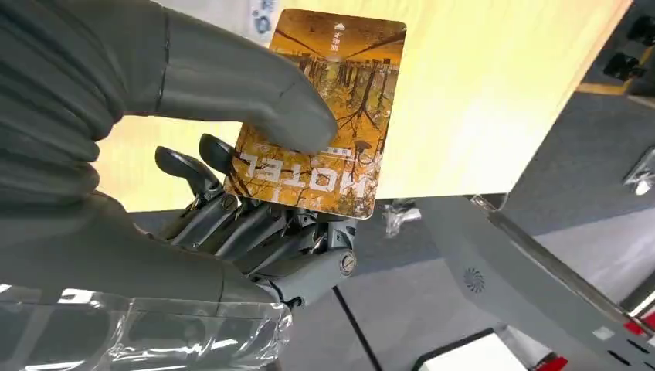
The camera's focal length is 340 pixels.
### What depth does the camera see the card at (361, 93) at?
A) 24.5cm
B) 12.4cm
B)

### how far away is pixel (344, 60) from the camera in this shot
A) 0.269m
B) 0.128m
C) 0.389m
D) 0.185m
B)

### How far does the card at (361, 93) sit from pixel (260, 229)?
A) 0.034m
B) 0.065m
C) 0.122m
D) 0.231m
B)

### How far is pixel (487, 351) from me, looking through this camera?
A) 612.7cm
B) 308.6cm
B)

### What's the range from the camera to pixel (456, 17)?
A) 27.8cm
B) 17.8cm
A)

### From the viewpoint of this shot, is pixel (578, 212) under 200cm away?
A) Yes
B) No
B)

